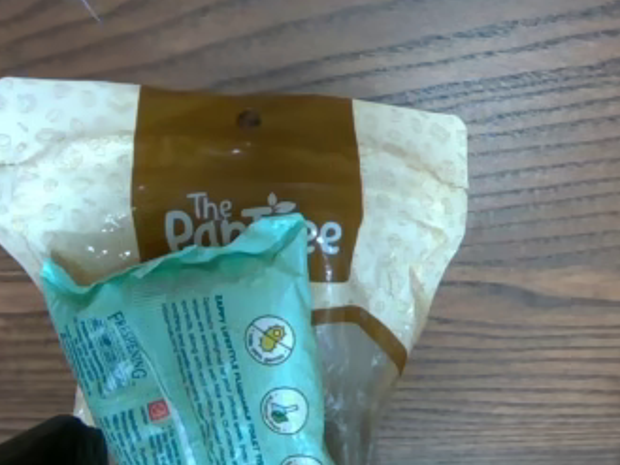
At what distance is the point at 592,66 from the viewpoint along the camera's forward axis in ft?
0.711

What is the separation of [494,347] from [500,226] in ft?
0.152

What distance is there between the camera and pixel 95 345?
0.575 feet

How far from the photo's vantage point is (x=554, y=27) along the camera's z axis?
216 millimetres

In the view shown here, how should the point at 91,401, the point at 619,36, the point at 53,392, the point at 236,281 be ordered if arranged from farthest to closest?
1. the point at 53,392
2. the point at 619,36
3. the point at 91,401
4. the point at 236,281

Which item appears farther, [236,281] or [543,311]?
[543,311]

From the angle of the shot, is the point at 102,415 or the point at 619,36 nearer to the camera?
the point at 102,415

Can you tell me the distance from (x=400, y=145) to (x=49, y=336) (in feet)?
0.473

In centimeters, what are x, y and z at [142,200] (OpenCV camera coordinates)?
(-4.8, -0.9, 18.8)

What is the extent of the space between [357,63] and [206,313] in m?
0.111

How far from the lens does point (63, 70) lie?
22.7cm

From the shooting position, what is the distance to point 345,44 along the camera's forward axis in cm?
22.1

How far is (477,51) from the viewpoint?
0.219 m

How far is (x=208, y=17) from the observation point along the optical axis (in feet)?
0.732

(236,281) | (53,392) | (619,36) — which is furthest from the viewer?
(53,392)

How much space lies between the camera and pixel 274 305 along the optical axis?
15.8cm

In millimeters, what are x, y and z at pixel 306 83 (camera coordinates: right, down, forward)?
(-1, -54, 223)

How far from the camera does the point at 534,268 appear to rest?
224mm

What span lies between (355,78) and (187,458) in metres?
0.137

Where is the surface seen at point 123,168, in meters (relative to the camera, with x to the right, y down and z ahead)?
(-0.054, -0.019, 0.190)

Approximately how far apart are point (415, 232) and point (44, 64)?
0.466 feet

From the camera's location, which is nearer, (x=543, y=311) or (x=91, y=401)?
(x=91, y=401)

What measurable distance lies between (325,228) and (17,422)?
142 mm
